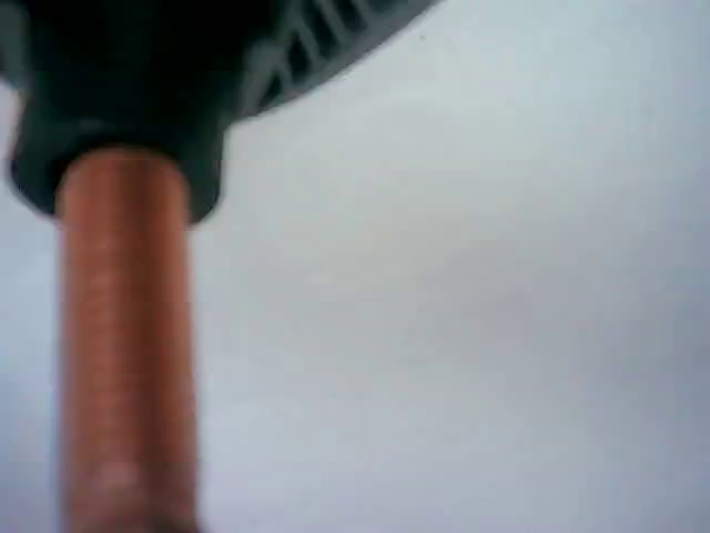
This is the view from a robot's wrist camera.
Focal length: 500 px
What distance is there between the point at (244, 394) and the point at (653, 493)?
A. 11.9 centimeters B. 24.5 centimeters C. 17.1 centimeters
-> C.
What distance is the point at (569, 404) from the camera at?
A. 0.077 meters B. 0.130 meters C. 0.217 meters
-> C.
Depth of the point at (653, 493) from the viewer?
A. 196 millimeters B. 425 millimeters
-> A.
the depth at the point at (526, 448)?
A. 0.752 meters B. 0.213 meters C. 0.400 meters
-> B.
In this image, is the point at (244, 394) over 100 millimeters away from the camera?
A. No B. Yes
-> B.
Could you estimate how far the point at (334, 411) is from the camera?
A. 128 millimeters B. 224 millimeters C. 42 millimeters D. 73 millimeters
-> B.
